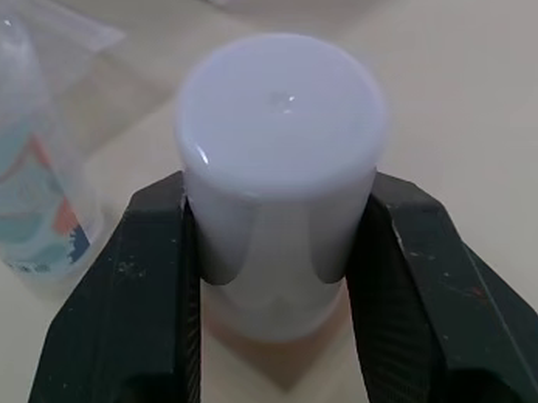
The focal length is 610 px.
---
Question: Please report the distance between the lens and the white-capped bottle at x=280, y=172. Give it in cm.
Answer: 7.1

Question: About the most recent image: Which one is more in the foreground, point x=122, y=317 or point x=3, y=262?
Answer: point x=122, y=317

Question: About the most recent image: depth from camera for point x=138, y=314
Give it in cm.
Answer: 6.4

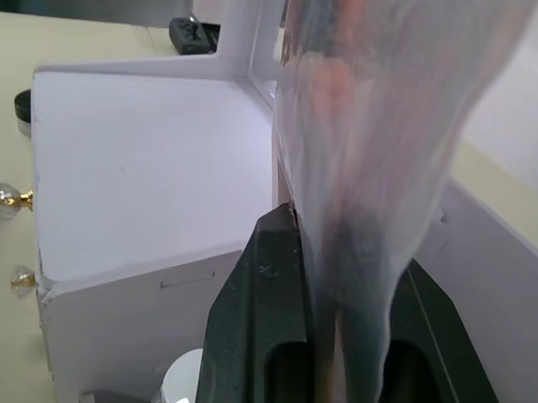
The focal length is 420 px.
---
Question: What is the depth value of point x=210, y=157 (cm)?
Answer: 19.0

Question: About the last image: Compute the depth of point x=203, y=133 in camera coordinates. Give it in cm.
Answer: 20.7

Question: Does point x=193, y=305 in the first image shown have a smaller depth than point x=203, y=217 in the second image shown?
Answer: yes

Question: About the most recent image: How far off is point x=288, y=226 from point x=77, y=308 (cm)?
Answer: 8.5

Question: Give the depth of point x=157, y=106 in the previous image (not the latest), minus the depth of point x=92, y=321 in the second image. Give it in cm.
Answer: 6.3

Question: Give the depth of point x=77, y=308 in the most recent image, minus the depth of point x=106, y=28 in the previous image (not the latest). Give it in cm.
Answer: -8.6

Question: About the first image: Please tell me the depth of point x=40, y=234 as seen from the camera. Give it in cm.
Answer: 14.3

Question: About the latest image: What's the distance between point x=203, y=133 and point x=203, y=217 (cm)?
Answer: 6.4

